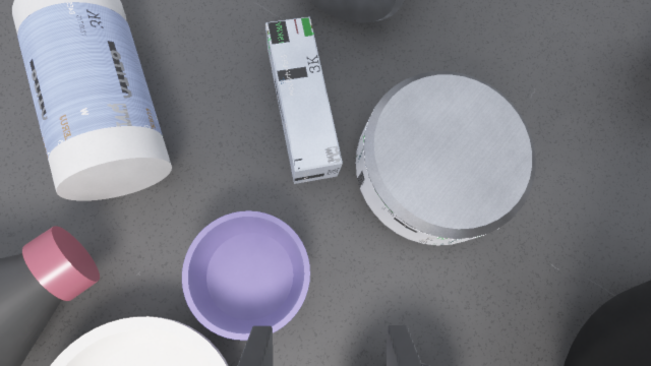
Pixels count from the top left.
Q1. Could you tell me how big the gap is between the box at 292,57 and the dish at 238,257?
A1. approximately 24 millimetres

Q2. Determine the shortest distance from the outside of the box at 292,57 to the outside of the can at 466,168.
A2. approximately 10 millimetres

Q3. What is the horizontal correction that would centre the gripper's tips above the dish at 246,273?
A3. approximately 42 millimetres

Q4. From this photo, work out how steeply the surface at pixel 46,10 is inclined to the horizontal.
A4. approximately 7 deg

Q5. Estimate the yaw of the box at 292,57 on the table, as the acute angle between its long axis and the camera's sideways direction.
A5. approximately 78 deg

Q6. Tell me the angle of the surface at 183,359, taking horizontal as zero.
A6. approximately 0 deg

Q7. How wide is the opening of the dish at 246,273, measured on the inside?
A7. approximately 52 millimetres

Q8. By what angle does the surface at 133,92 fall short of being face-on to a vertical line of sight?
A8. approximately 57 deg

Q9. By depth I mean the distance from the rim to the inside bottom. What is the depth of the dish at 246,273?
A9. approximately 20 millimetres

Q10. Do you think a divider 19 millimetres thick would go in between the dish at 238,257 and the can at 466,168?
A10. yes

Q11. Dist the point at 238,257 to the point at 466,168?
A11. approximately 118 millimetres

